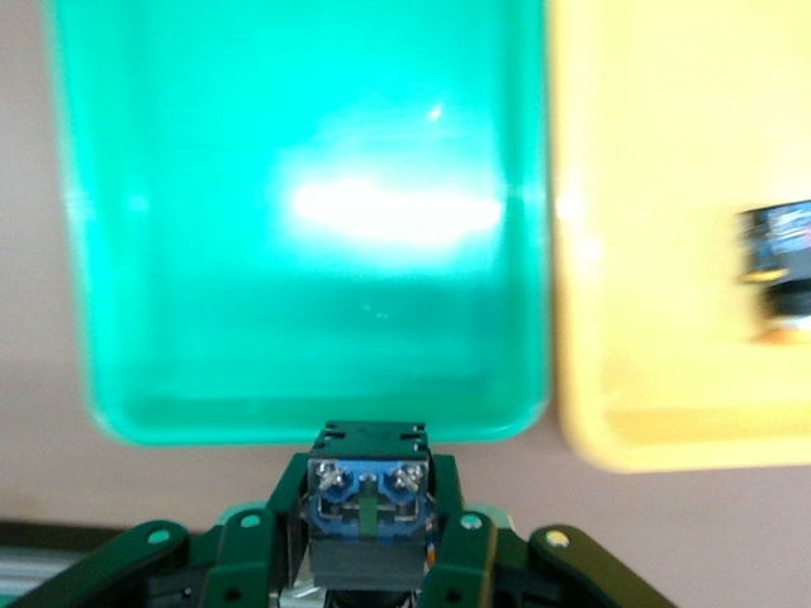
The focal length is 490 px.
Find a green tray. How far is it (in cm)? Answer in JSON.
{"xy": [306, 180], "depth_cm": 27.8}
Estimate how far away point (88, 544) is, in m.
0.30
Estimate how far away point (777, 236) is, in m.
0.26
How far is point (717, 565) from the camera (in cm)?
29.8
